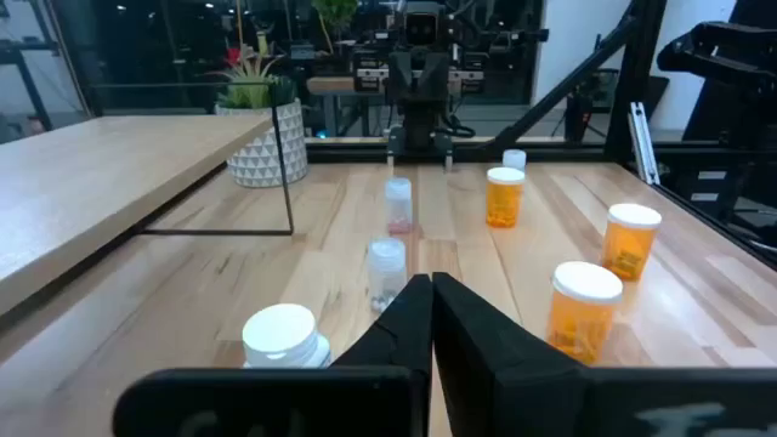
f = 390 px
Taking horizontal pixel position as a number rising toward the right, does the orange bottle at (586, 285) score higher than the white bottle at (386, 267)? yes
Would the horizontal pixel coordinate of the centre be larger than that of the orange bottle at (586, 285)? no
